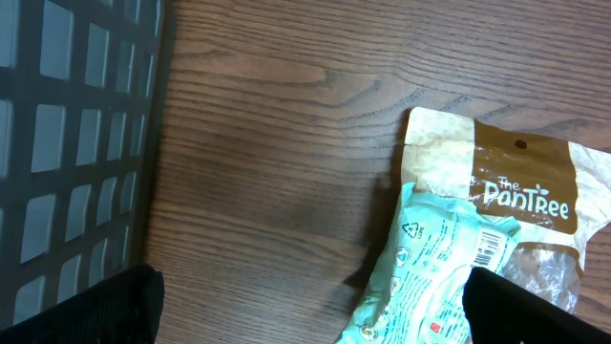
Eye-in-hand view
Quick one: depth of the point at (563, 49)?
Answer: Approximately 21.2 centimeters.
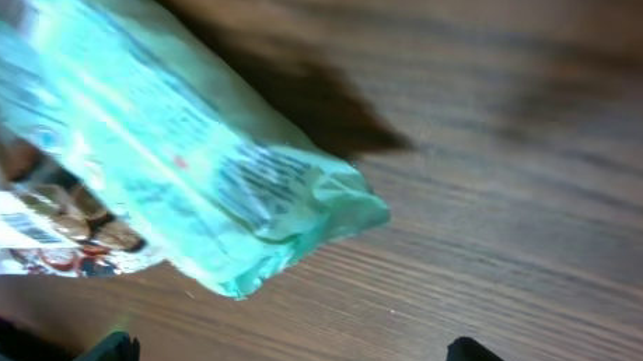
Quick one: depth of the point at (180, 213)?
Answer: Approximately 12.9 centimeters.
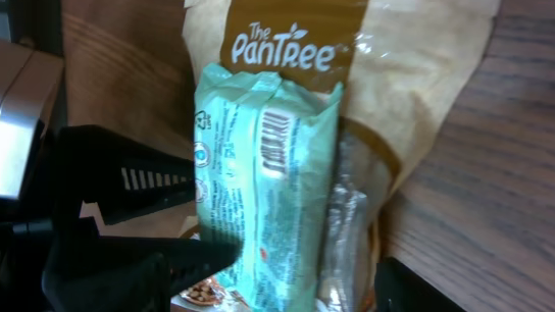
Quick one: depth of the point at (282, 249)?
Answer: Approximately 13.8 centimeters.
